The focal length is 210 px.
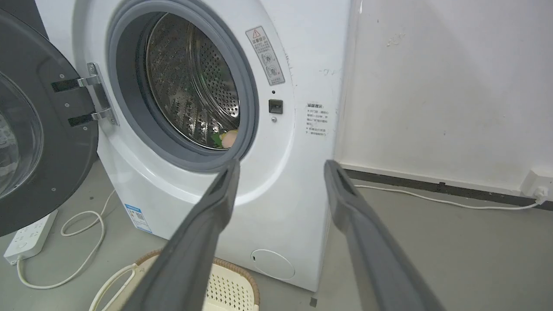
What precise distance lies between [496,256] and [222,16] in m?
0.933

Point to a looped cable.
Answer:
(104, 229)

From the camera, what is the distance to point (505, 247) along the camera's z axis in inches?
24.45

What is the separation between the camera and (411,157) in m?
0.809

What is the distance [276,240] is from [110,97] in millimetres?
491

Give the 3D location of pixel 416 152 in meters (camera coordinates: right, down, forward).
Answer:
(0.526, -0.013, 0.793)

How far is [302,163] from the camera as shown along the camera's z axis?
13.58 inches

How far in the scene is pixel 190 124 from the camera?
0.612 metres

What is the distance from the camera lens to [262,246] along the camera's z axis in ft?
1.635

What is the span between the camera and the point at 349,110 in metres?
0.797

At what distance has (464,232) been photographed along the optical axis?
67.8 centimetres

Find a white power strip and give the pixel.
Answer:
[27,236]

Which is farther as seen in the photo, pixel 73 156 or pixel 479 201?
pixel 479 201

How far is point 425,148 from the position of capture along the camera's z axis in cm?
77.5

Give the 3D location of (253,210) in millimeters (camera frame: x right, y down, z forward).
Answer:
(-50, 114, 445)

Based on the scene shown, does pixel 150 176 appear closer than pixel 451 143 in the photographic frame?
Yes

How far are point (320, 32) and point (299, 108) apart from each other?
9.7cm

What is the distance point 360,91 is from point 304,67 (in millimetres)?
563
